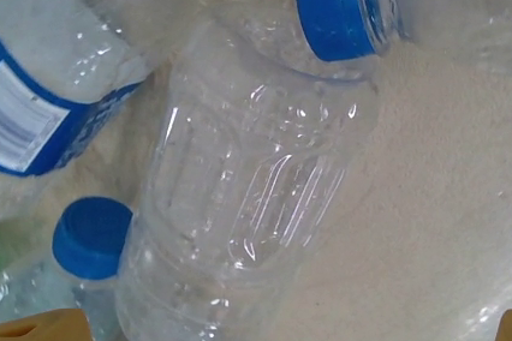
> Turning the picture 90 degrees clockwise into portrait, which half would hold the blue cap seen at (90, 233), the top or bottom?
top
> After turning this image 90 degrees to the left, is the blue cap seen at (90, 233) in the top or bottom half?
bottom
